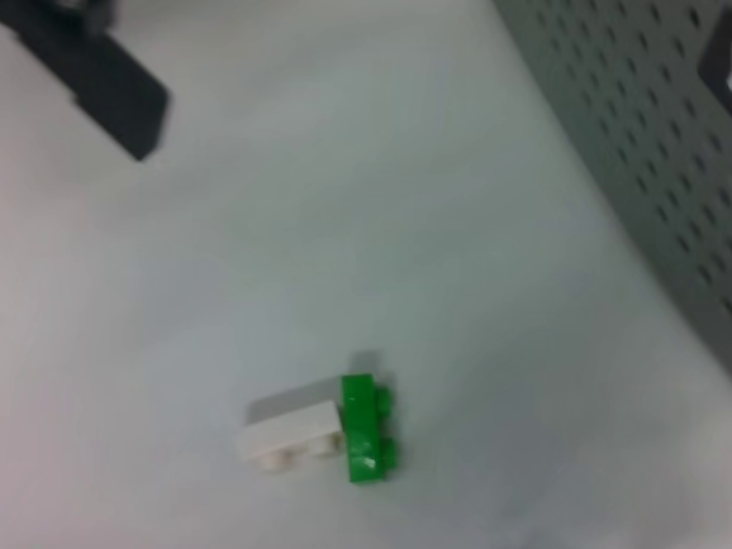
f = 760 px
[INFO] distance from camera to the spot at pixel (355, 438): 22 cm.
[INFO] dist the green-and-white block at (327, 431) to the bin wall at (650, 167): 12 cm.
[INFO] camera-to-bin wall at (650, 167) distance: 20 cm.
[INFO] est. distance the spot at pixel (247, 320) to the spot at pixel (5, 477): 9 cm.
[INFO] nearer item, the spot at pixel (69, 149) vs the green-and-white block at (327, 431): The green-and-white block at (327, 431).
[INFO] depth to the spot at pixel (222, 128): 28 cm.
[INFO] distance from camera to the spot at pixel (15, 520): 24 cm.
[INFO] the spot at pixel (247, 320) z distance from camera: 25 cm.
